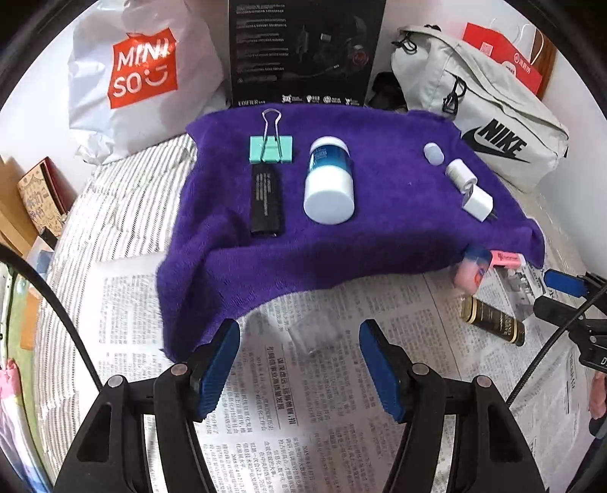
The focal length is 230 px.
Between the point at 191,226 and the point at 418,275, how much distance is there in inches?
6.42

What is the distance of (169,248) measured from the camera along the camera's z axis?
0.389 feet

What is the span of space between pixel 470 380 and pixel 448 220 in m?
0.146

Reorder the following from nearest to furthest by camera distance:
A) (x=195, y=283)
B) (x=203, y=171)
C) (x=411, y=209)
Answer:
(x=195, y=283)
(x=203, y=171)
(x=411, y=209)

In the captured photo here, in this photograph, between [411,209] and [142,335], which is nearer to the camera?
[142,335]

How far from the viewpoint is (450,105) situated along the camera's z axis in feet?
0.734

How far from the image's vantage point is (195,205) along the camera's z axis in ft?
0.459

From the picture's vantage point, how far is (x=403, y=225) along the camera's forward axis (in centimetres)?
18.0

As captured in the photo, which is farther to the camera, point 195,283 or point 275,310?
point 275,310

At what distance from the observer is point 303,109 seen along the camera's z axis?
0.751ft

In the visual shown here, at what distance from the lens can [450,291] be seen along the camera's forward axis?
0.511ft

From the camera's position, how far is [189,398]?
6.2cm

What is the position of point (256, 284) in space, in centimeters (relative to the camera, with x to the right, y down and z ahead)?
(-2.5, 1.2, 12.9)

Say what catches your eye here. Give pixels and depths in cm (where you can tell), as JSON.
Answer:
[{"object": "white charger plug", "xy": [479, 202], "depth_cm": 18.0}, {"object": "white roll", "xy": [461, 175], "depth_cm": 20.1}, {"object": "green binder clip", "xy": [271, 148], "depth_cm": 20.5}, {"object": "black headset box", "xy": [304, 53]}, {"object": "black bar", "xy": [266, 203], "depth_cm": 16.8}, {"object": "Miniso bag", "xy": [140, 76]}]

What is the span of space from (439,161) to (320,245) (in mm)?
229

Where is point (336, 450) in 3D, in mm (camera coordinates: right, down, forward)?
(20, 104, 98)

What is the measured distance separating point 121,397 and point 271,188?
6.61 inches

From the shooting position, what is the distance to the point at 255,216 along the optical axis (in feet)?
0.530
